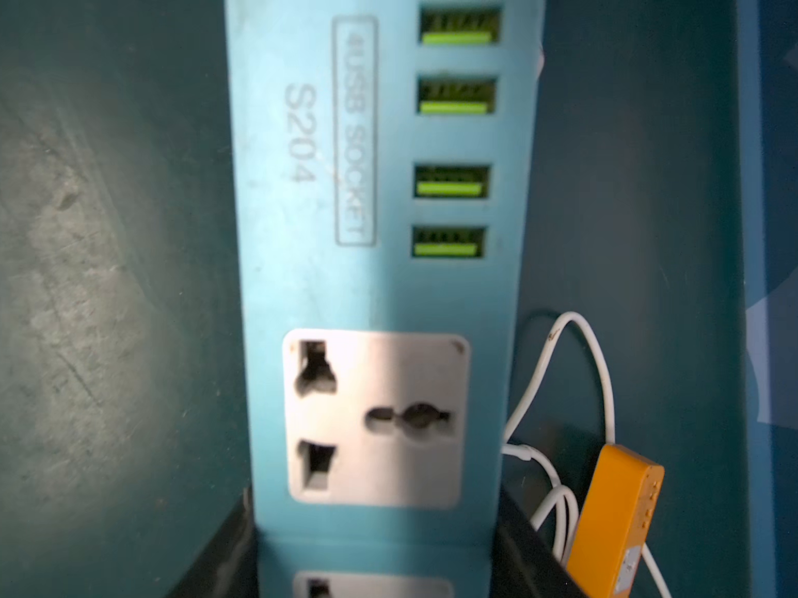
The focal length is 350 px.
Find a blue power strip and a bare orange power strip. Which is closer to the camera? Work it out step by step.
Blue power strip: pixel (384, 95), depth ≈ 6.2 cm
Bare orange power strip: pixel (618, 510), depth ≈ 27.3 cm
Depths: 6.2 < 27.3
Answer: blue power strip
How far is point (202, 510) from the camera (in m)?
0.215
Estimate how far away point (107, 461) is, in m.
0.199
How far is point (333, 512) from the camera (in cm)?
7.3
